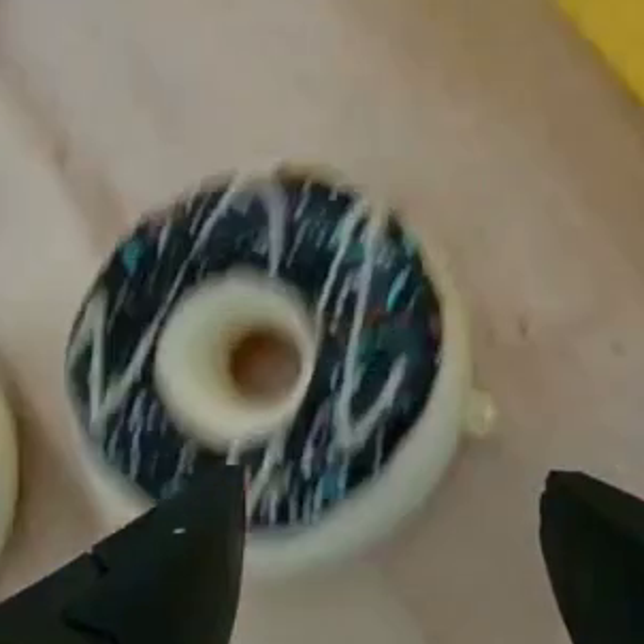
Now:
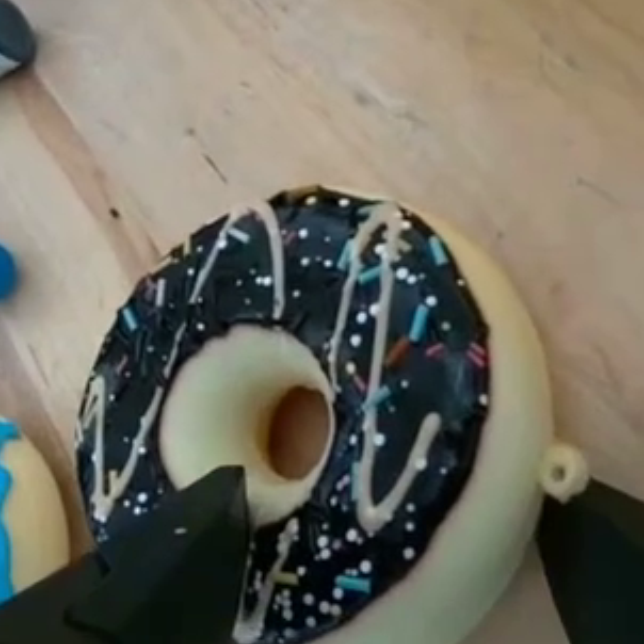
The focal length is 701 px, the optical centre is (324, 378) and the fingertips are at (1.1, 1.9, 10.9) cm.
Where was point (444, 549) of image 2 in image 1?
[399, 466]
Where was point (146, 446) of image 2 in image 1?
[141, 369]
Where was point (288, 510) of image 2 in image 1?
[270, 431]
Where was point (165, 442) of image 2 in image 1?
[159, 366]
